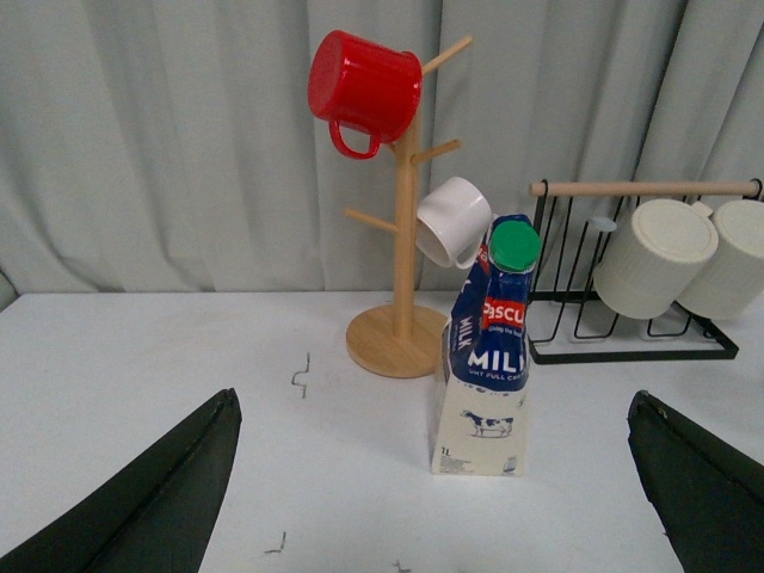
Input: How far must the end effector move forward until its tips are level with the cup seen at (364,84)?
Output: 12.1 in or so.
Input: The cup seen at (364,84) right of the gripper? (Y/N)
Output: N
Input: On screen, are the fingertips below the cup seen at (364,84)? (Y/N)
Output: Y.
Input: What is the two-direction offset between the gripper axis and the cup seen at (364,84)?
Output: It's 0.8 in to the left and 1.1 in up in the gripper's frame.
